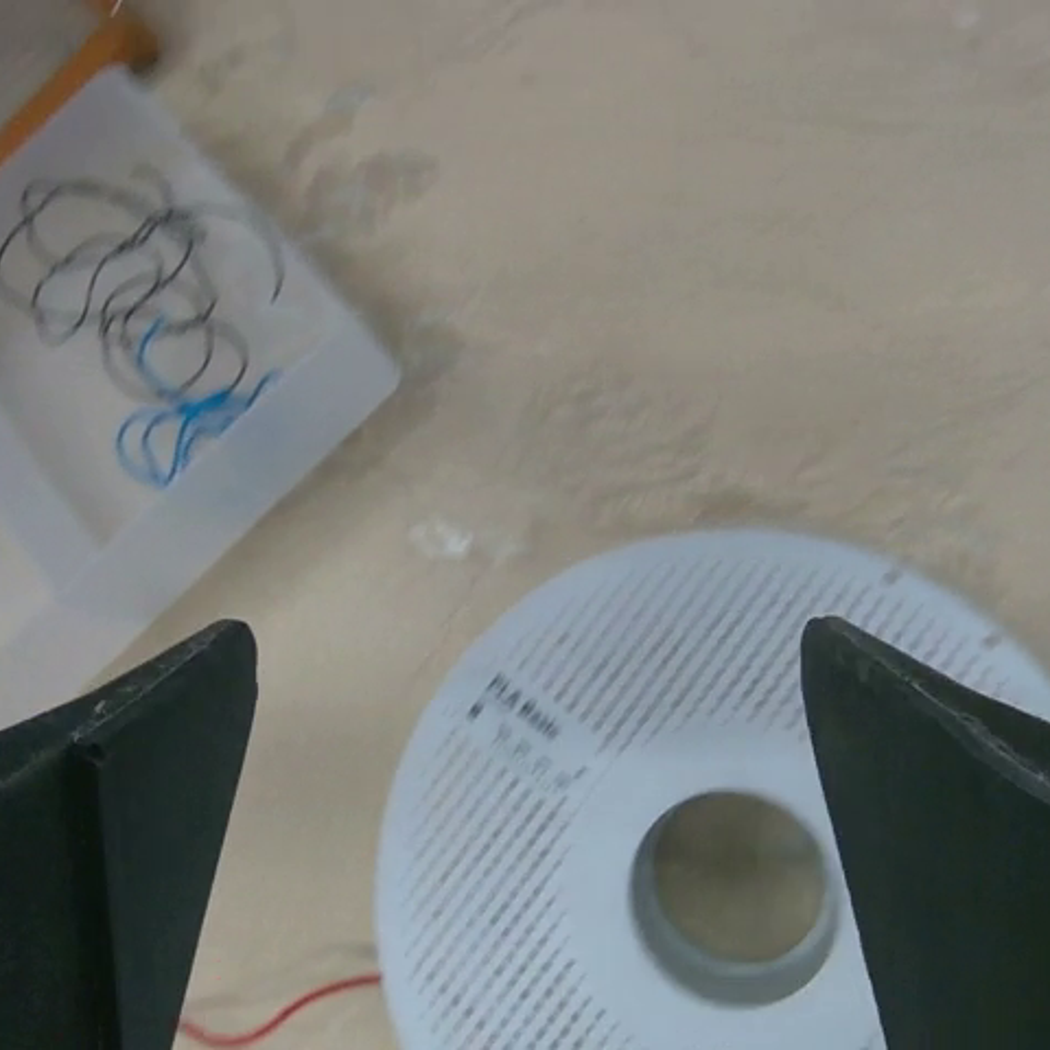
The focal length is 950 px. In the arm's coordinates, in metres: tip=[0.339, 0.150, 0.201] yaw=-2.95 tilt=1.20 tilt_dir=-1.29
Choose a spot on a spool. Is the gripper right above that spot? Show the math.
Spool: at (611, 712)
Where the gripper would land: (638, 720)
Error right in the picture ~ -0.008 m
Error up in the picture ~ 0.003 m
Picture right, in the arm's axes = (cos(yaw), sin(yaw)) = (cos(-2.95), sin(-2.95)) = (-0.982, -0.190)
Picture up, in the arm's axes = (-sin(yaw), cos(yaw)) = (0.190, -0.982)
Move = error right * picture right + error up * picture up = -0.008 * (-0.982, -0.190) + 0.003 * (0.190, -0.982) = (0.008, -0.001) m
Target = tip + move = (0.339, 0.150) + (0.008, -0.001) = (0.347, 0.149) m
Distance to move = sqrt(0.008**2 + (-0.001)**2) = 0.008 m
Lined up (within 0.02 m)? 0.008 < 0.02, so yes
